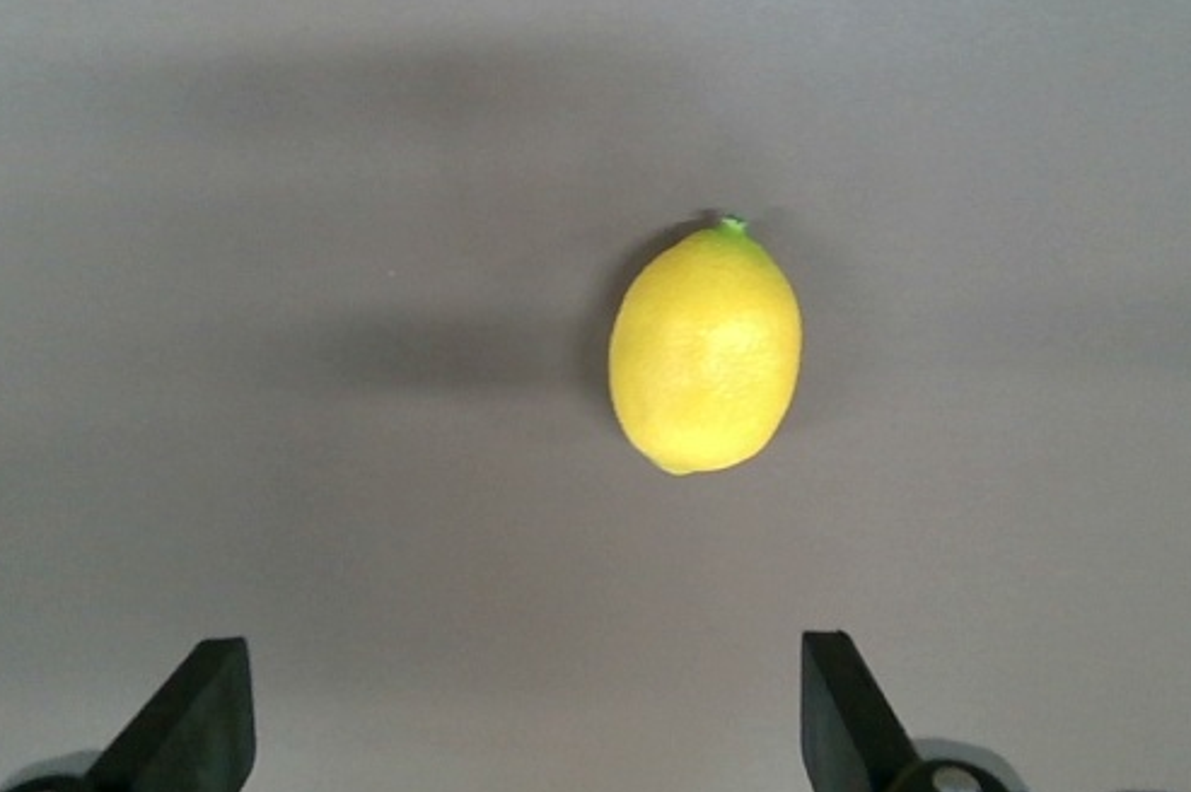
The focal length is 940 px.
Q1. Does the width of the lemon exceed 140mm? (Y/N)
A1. N.

